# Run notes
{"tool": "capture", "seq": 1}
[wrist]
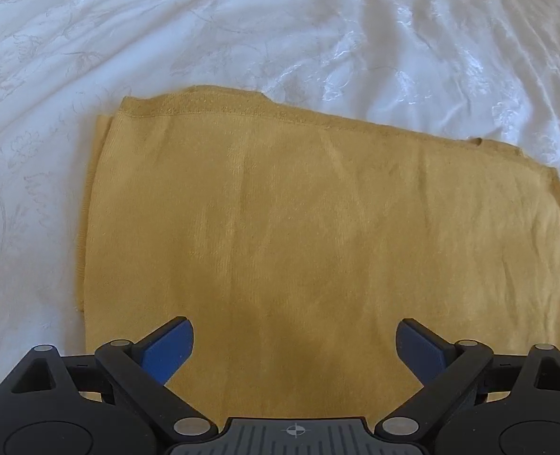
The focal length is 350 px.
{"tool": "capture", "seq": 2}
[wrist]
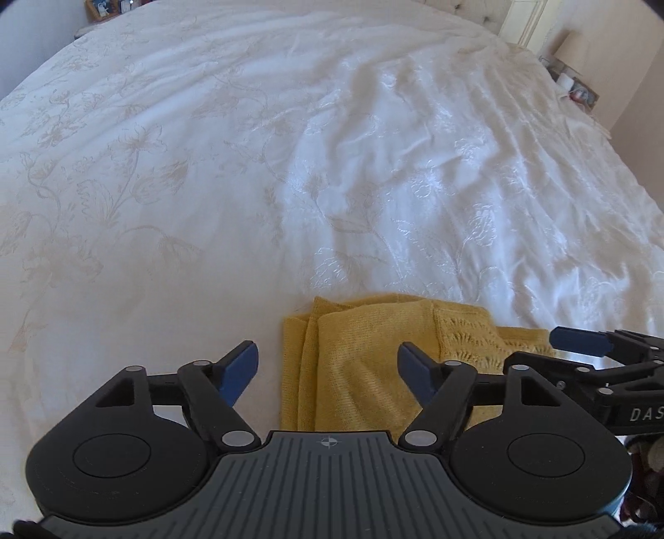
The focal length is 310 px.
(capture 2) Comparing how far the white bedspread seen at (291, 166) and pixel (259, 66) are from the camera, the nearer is the white bedspread seen at (291, 166).
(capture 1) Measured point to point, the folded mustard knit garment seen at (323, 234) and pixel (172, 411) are 16.6 centimeters apart.
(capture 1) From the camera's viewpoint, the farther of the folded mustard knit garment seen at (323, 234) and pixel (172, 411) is the folded mustard knit garment seen at (323, 234).
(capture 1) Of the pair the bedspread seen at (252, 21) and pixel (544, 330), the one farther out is the bedspread seen at (252, 21).
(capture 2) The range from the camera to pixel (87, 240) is 18.0 centimeters.
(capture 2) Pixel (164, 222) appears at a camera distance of 20.0 centimeters.
